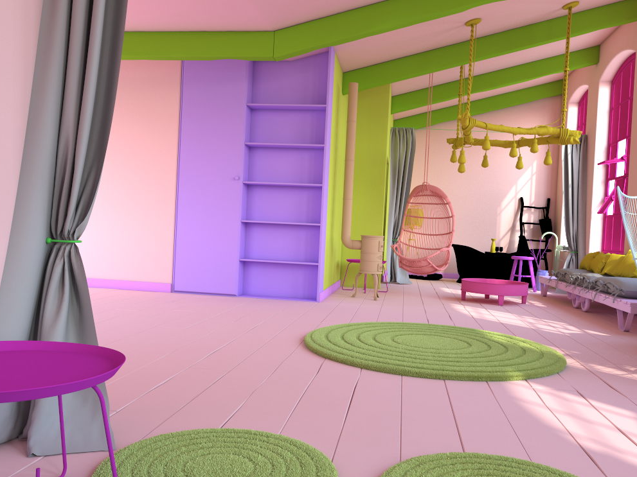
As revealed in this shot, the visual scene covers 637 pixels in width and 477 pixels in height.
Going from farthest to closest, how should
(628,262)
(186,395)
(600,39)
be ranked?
(600,39), (628,262), (186,395)

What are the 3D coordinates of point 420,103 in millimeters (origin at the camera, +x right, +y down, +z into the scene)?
(1740, -2313, 9784)

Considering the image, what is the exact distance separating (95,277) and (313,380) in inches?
191

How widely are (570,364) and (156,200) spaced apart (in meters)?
5.06

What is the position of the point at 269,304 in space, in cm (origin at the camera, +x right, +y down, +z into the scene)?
(-55, 74, 637)

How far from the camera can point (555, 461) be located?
2.20 metres

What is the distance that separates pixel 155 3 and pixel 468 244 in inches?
325

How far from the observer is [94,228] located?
719cm

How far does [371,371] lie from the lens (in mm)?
3504

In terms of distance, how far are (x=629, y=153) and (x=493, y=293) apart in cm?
321

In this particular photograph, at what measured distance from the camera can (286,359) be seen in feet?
12.2

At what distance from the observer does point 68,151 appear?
2.29 m

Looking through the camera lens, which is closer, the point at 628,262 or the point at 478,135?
the point at 628,262

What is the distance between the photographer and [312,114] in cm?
701

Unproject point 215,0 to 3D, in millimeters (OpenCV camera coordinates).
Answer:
(-949, -2200, 5279)

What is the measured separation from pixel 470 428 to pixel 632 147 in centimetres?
666

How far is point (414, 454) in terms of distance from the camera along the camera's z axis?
2204 millimetres

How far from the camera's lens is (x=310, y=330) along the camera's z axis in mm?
4851

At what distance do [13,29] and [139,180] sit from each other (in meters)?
5.08

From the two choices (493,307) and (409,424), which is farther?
(493,307)

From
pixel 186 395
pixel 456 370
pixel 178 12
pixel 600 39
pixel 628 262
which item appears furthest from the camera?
pixel 600 39

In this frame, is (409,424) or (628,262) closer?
(409,424)

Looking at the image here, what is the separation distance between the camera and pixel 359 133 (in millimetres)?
8884
